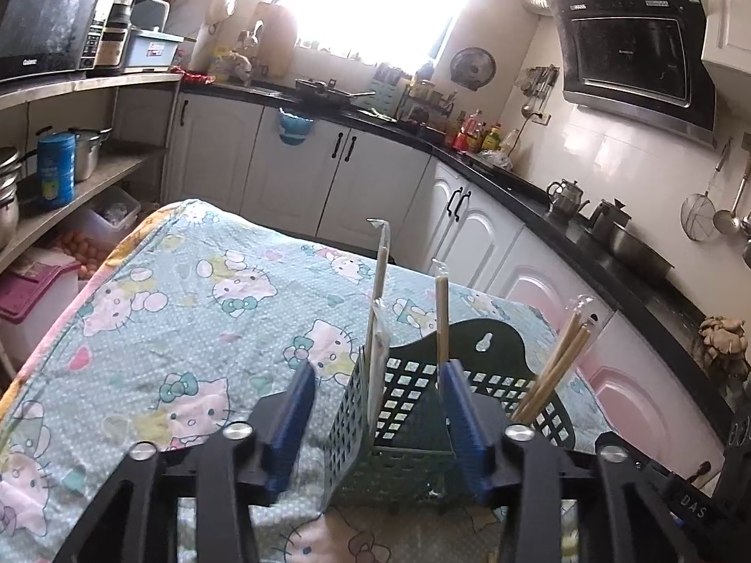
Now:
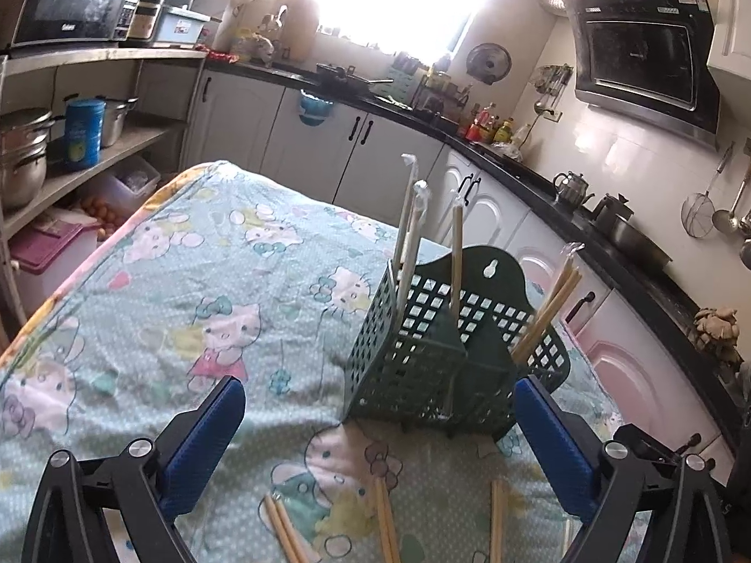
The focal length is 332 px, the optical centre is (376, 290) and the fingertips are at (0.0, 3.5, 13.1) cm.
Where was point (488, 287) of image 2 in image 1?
[481, 362]
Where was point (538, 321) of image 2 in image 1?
[541, 388]
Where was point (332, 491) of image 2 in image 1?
out of view
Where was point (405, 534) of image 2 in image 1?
out of view
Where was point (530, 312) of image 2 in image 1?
[530, 377]
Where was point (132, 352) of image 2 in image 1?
[97, 446]
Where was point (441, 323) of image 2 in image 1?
[427, 404]
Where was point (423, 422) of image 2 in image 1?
[413, 504]
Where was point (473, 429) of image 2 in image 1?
[467, 504]
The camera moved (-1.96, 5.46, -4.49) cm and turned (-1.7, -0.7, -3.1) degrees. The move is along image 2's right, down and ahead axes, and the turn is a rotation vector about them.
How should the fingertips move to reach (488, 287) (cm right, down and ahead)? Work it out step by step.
Match in image 1: (481, 362)
Lens distortion: small
With the camera's turn undone = (481, 362) rotated by (1.7, 0.7, 3.1) degrees = (481, 358)
Shift in y = 358 - 287 = 71 px
Pixels from centre = 358 - 290 = 68 px
Depth = (focal length · move down - pixels from centre · move ahead) / shift = (332 · 5.46 - 68 · (-4.49)) / 71 = (1812.72 - (-305.32)) / 71 = 2118.04 / 71 = 29.8 cm
Right of the camera ≈ 10.5 cm
Down from the camera ≈ -0.2 cm
From the fingertips = (right, down, depth) - fingertips = (10.5, -0.2, 29.8) - (0.0, 3.5, 13.1) = (10.5, -3.7, 16.7) cm
Between the fingers? no
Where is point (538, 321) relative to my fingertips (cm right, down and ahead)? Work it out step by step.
Match in image 1: (541, 388)
Lens distortion: too large to triangulate
Depth by eye ≈ 29.7 cm
Right of the camera ≈ 15.9 cm
Down from the camera ≈ 3.1 cm
From the fingertips = (right, down, depth) - fingertips = (15.9, 3.1, 29.7) - (0.0, 3.5, 13.1) = (15.9, -0.4, 16.6) cm
Between the fingers? no
